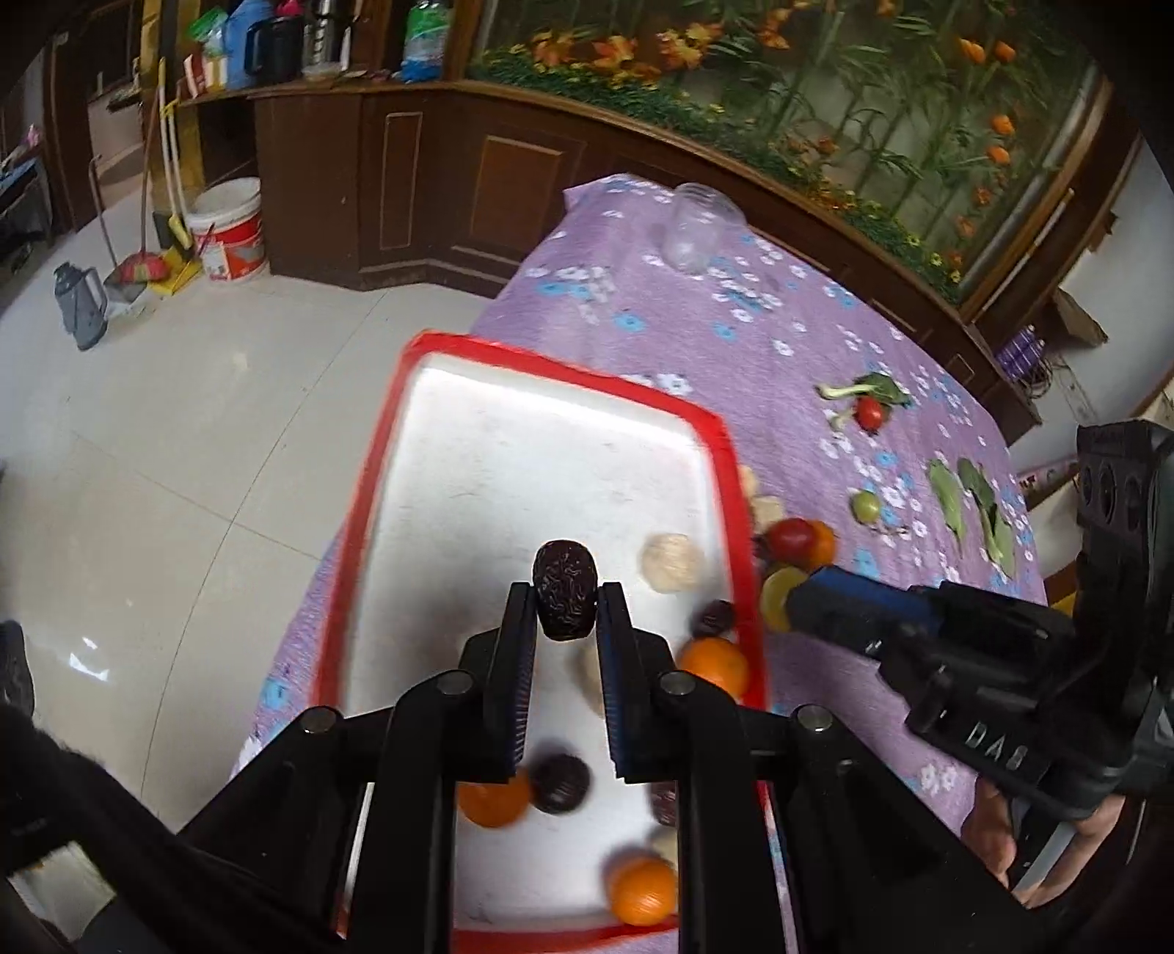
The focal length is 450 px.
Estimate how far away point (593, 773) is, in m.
0.180
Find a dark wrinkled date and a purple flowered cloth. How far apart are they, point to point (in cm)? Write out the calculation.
Dark wrinkled date: at (563, 591), depth ≈ 11.6 cm
Purple flowered cloth: at (793, 345), depth ≈ 43.4 cm
Offset in the image plane ≈ 30.7 cm
Depth offset = 43.4 - 11.6 = 31.8 cm
Distance = √(offset in the image plane² + depth offset²) = √(30.7² + 31.8²) = 44.2 cm
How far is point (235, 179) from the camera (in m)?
1.096
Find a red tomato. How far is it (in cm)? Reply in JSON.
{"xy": [793, 536], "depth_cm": 24.8}
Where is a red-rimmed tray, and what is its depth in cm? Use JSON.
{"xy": [555, 370], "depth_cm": 26.2}
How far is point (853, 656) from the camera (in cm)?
25.4
